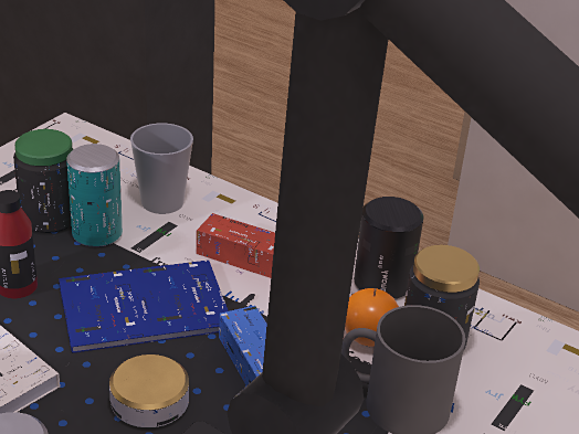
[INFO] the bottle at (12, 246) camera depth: 1.22 m
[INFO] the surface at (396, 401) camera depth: 1.09 m
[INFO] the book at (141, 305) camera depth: 1.25 m
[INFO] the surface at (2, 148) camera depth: 1.55 m
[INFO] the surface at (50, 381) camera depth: 1.13 m
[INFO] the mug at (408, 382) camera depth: 1.07 m
